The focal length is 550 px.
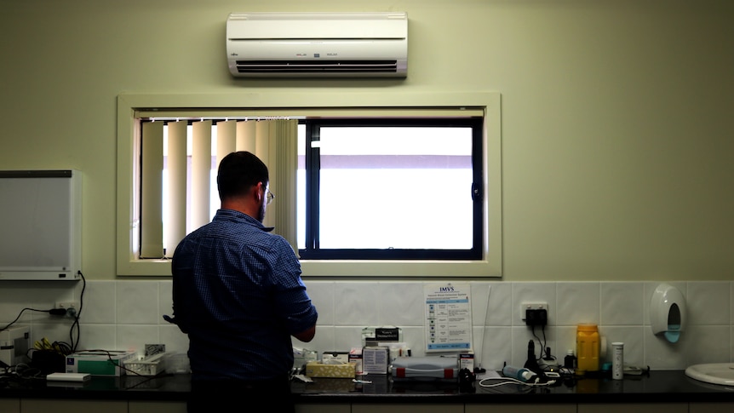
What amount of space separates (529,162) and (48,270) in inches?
101

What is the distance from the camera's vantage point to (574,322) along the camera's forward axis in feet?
9.25

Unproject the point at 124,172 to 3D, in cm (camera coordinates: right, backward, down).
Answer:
(-128, -291, -18)

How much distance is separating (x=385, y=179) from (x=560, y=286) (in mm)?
1080

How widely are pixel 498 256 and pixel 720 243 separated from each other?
45.2 inches

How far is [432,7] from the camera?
9.53 ft

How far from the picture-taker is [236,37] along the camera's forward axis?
2.80 m

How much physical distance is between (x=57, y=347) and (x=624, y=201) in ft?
9.90

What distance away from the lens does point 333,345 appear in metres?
2.85

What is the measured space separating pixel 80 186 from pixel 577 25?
2.76 metres

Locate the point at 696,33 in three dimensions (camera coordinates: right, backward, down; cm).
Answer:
(172, -288, -90)

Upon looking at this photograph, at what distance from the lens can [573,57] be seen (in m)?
2.88

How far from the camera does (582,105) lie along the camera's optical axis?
113 inches

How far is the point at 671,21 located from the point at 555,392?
200cm

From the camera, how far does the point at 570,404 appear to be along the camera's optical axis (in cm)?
234

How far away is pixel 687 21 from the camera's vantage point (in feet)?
9.46

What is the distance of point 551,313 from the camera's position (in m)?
2.82

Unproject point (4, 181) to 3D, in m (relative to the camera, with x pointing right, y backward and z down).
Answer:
(-1.89, -2.88, -0.13)
